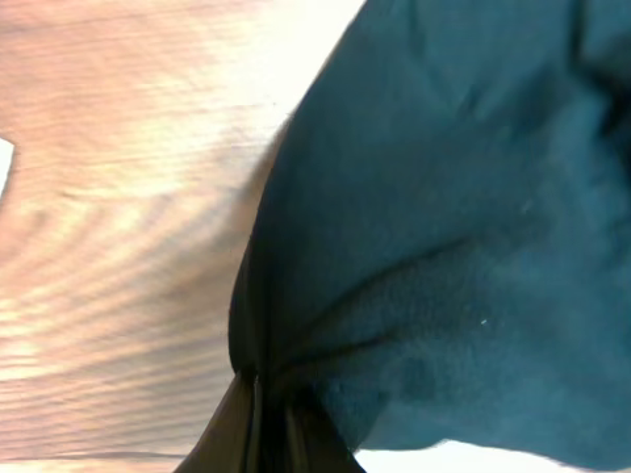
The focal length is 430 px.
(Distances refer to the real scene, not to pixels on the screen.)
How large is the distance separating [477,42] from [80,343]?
0.765ft

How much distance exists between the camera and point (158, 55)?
0.638 ft

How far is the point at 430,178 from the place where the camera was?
20.0 cm

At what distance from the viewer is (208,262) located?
0.198 metres

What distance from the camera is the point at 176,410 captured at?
19.9 cm

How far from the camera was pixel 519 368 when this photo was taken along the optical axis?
7.75 inches

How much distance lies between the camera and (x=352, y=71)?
199 mm

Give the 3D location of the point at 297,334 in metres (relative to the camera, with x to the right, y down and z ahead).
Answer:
(-0.009, 0.045, 0.198)

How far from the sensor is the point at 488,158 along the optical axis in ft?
0.664

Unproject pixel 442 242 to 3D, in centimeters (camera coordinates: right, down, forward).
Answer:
(5.7, 0.3, 20.0)

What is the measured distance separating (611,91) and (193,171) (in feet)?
0.634

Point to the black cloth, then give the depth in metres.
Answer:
[471, 225], 0.200 metres

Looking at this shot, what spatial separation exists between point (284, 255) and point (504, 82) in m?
0.128

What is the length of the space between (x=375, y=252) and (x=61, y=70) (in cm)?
17.2

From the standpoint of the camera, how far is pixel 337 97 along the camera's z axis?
0.198 m
